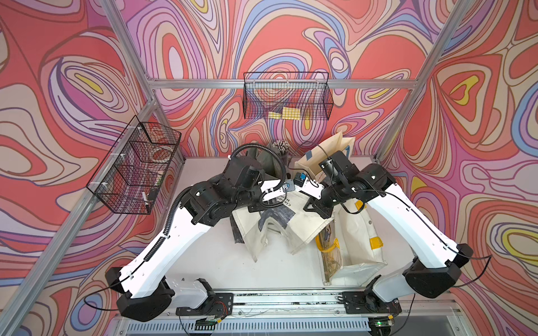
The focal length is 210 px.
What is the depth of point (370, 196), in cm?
44.8
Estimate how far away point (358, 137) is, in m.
1.159
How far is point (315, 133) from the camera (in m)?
1.158
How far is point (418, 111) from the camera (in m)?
0.953
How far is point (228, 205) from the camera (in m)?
0.415
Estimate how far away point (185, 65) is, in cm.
86.9
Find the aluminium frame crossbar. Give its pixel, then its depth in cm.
(247, 84), 89.6 cm
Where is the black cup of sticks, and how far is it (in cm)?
(282, 146), 101.9 cm
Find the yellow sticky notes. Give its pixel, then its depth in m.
(289, 113), 0.937 m
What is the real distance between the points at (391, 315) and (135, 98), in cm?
128.4
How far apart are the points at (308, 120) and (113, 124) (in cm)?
85.2
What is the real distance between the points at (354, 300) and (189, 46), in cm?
116.1
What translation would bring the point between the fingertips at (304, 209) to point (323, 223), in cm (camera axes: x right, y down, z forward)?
5.8, 4.0, -2.2
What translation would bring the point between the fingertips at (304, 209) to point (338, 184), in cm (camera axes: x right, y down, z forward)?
6.9, -9.0, -13.3
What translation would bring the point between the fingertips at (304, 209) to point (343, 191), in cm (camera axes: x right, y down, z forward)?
6.4, -7.4, -18.7
